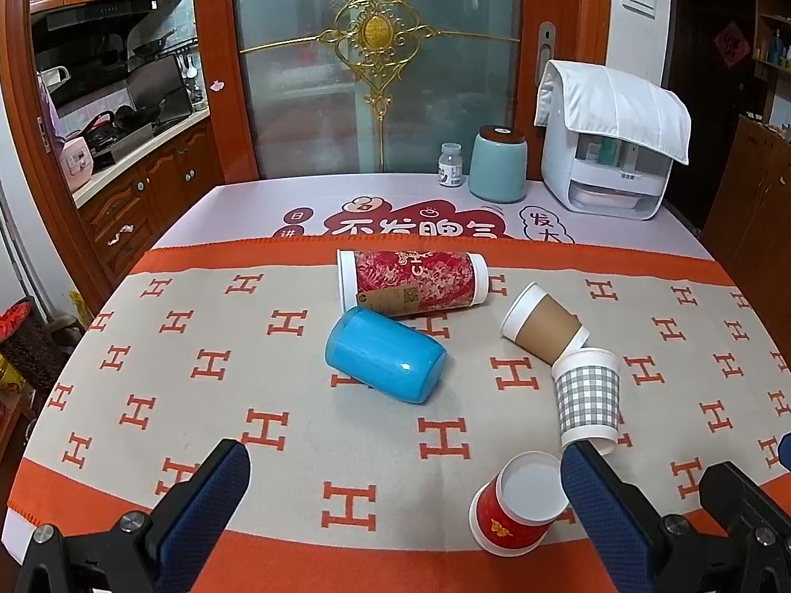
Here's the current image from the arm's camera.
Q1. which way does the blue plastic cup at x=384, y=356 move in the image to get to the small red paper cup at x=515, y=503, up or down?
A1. Down.

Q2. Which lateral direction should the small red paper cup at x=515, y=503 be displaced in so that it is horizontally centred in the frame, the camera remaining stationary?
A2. Left.

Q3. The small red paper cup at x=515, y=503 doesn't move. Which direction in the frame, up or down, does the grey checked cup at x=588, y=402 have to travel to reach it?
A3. Down.

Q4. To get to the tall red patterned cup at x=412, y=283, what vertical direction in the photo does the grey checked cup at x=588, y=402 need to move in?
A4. Up.

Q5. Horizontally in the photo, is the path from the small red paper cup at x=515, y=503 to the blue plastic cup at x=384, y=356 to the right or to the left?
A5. Left.

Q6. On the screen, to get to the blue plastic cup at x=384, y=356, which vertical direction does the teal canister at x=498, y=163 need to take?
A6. Down.

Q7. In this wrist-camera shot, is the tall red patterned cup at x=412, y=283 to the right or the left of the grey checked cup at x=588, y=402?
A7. Left.

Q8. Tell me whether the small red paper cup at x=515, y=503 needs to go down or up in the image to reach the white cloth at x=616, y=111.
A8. Up.

